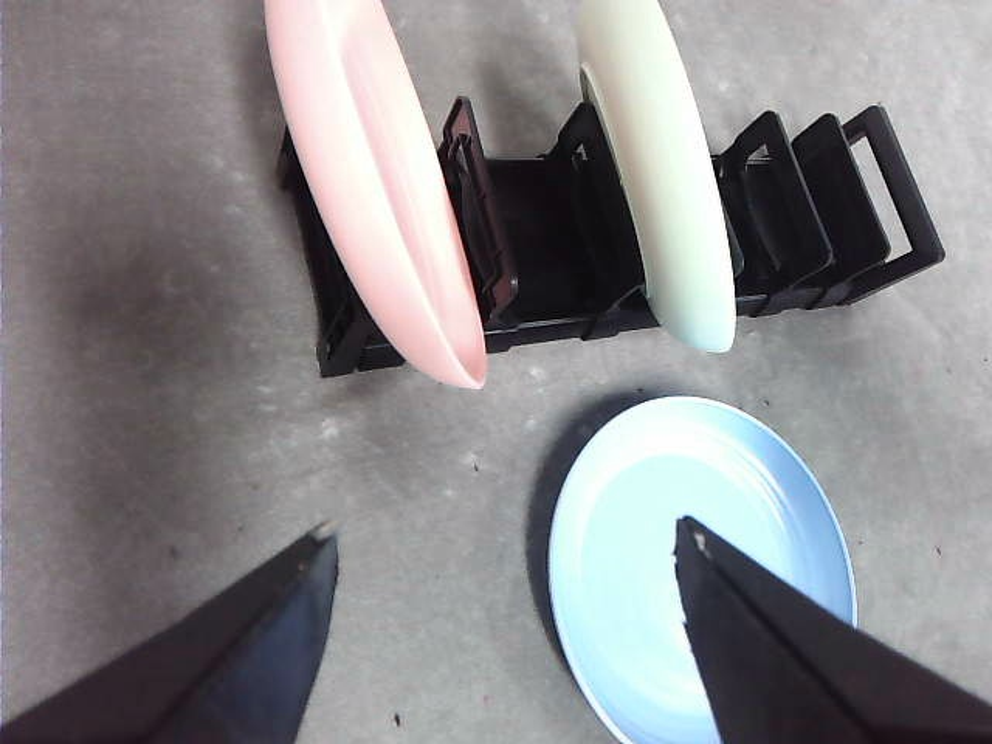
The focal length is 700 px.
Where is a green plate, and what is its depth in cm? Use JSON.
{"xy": [657, 171], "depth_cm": 28.7}
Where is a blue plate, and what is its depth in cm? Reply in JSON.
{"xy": [644, 543], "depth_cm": 39.5}
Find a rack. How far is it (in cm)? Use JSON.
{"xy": [544, 231], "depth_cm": 42.4}
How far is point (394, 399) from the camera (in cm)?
36.6
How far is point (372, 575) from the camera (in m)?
0.334
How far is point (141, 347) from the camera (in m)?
0.324
